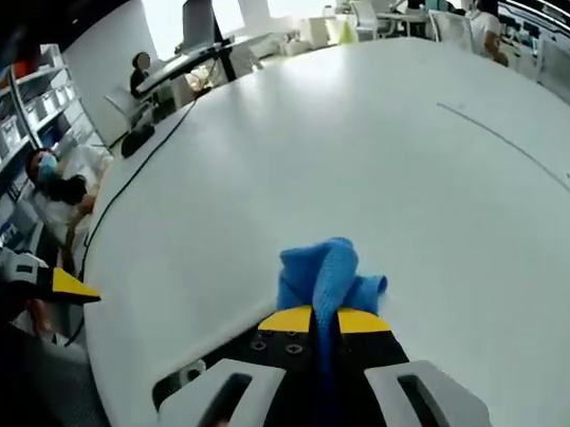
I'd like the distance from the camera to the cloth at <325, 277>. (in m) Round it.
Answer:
The cloth at <325, 277> has a depth from the camera of 0.11 m.
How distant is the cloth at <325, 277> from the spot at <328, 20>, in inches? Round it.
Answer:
Taking depth into account, the spot at <328, 20> and the cloth at <325, 277> are 184 in apart.
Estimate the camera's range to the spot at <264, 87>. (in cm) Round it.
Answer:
The spot at <264, 87> appears at a camera distance of 41 cm.
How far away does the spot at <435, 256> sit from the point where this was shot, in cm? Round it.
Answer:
The spot at <435, 256> appears at a camera distance of 13 cm.
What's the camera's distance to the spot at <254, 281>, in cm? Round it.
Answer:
Relative to the camera, the spot at <254, 281> sits at a depth of 16 cm.
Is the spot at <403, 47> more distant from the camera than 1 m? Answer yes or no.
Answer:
No
